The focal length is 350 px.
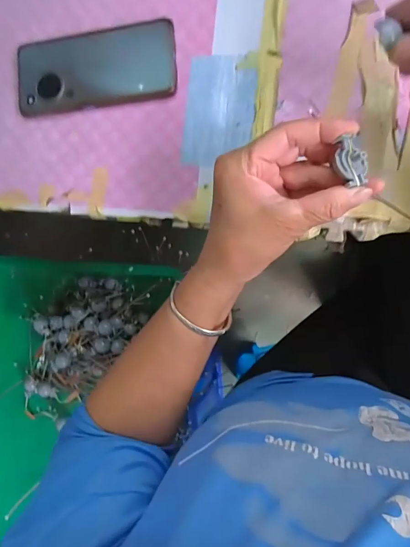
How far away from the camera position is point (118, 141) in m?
0.358

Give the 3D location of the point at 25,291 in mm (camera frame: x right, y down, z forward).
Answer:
(-316, 31, 617)

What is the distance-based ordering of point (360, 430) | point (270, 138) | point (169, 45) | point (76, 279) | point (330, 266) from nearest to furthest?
point (270, 138), point (360, 430), point (169, 45), point (76, 279), point (330, 266)

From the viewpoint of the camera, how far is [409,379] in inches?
17.64

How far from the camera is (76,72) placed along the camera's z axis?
35.6cm

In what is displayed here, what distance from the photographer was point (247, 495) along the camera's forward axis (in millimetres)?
204

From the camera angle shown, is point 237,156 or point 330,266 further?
point 330,266

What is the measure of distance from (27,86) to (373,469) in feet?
1.492

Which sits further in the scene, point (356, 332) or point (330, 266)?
point (330, 266)

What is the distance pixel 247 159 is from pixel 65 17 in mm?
295

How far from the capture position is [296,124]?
0.781 ft

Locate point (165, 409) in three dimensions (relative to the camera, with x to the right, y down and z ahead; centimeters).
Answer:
(-3.7, 12.5, 32.4)

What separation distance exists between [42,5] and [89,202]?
0.740 feet

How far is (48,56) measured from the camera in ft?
1.180

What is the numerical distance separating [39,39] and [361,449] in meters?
0.482

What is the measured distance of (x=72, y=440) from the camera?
0.312 m

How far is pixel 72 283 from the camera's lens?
619mm

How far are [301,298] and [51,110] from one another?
31.85 inches

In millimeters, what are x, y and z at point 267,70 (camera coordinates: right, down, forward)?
(59, -191, 330)

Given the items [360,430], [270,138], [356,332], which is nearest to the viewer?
[270,138]

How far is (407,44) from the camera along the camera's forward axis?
8.85 inches

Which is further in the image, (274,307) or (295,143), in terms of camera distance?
(274,307)

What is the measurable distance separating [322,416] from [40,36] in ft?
1.518
